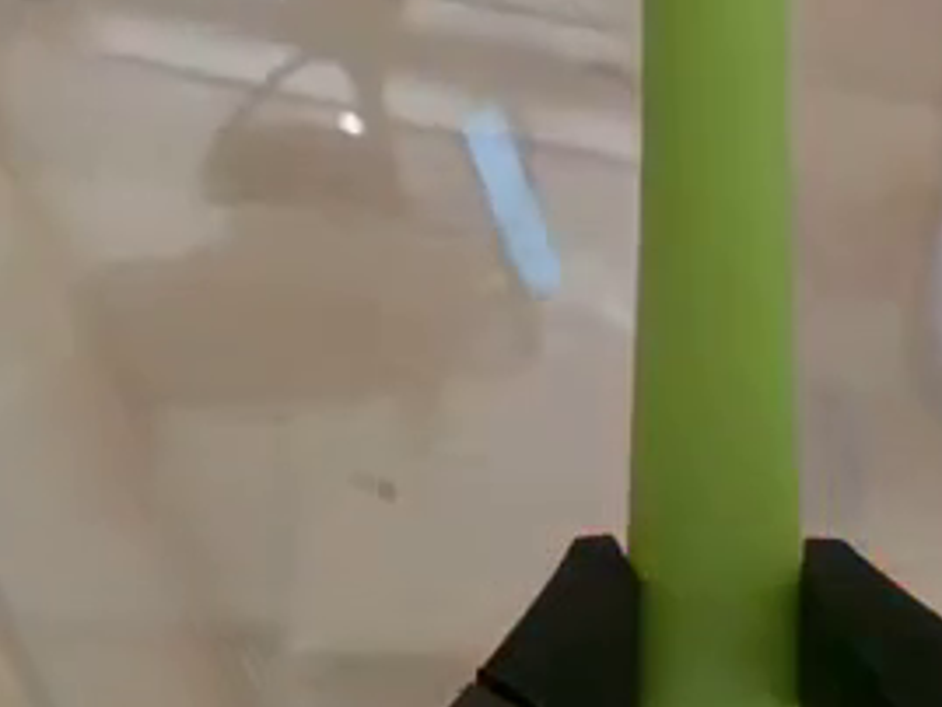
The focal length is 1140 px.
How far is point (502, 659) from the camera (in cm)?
7.9
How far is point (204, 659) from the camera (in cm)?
23.9
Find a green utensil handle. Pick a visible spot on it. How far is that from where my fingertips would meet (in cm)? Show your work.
Where the fingertips would meet: at (717, 580), depth ~ 11.0 cm
Green utensil handle: at (716, 540), depth ~ 9.4 cm
Ahead = object depth - fingertip depth = 9.4 - 11.0 = -1.6 cm
Right of the fingertips ~ -0.1 cm
Down from the fingertips ~ -0.6 cm
Distance = sqrt(ahead**2 + right**2 + down**2) = sqrt((-1.6)**2 + (-0.1)**2 + (-0.6)**2) = 1.7 cm
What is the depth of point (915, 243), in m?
0.27
